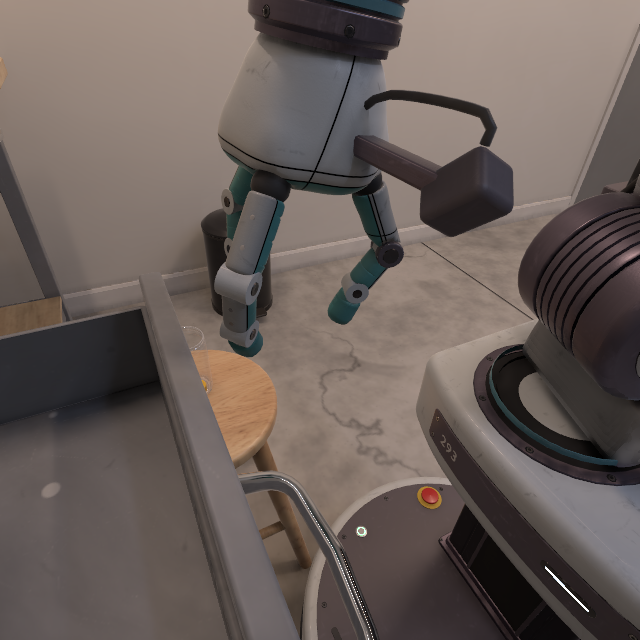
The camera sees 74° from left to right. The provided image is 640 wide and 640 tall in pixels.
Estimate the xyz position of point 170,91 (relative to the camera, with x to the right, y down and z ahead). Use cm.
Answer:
(-49.0, -74.9, 139.7)

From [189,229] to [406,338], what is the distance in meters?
0.951

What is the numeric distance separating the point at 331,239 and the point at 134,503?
1.804 metres

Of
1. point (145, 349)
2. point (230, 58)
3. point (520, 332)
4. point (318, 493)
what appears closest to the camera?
point (145, 349)

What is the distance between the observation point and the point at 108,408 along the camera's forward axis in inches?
14.87

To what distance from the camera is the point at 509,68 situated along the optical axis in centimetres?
193.9

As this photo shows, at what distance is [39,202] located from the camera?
140.6cm

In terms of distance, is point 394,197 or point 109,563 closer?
point 109,563

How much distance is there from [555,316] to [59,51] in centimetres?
151.2

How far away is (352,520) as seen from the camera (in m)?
0.803

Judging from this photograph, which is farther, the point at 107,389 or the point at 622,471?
the point at 107,389

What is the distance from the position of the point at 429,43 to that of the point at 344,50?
1901 mm

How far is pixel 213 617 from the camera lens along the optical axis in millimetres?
254

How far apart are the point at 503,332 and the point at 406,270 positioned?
1666 millimetres

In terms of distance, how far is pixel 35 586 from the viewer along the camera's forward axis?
264 millimetres

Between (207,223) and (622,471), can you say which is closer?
(622,471)

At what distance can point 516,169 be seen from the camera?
232.5 centimetres

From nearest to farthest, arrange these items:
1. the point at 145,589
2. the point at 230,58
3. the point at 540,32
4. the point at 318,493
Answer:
the point at 145,589 < the point at 318,493 < the point at 230,58 < the point at 540,32

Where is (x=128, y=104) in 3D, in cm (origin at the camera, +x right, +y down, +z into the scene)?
(-61.3, -69.0, 136.5)

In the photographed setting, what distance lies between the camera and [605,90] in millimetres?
2293

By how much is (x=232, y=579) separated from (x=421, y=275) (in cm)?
193.7

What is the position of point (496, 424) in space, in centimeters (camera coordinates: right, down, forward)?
(13.2, 7.8, 31.9)

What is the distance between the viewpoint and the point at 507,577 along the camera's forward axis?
0.637 meters
